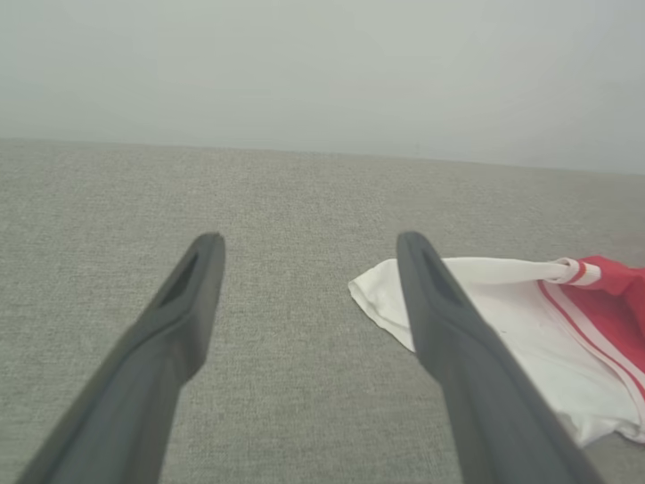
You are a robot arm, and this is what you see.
What is the Euclidean distance between pixel 134,168 and pixel 543,192, in inches?
=> approx 14.6 inches
Estimate the camera's range to pixel 193,193. Measure in inches.
=> Roughly 12.8 inches.
camera to pixel 381,268 distance pls
Measure in inches.
=> Close to 9.9 inches.
